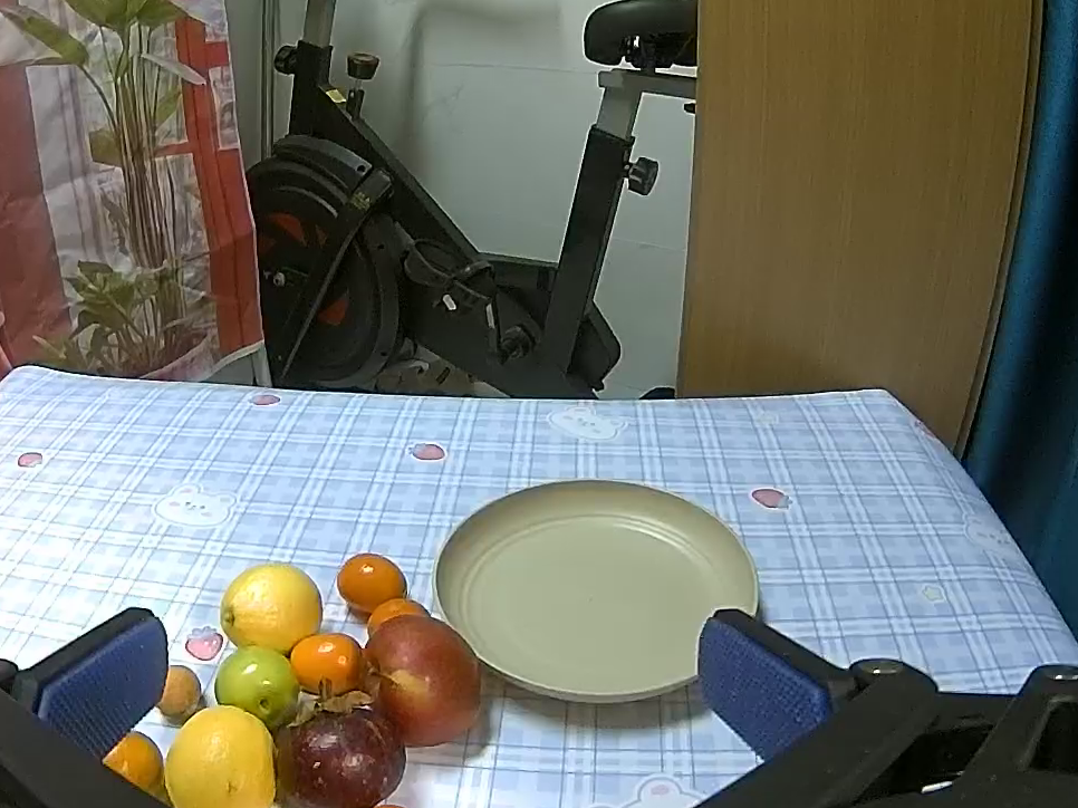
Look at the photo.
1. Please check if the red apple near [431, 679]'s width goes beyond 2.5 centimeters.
Yes.
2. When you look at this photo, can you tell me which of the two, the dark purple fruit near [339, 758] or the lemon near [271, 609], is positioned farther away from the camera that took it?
The lemon.
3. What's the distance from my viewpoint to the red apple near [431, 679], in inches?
15.8 inches.
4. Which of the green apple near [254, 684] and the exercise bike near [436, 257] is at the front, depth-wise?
The green apple.
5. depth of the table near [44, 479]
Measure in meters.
0.656 meters.
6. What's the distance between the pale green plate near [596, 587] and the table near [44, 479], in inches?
18.1 inches.
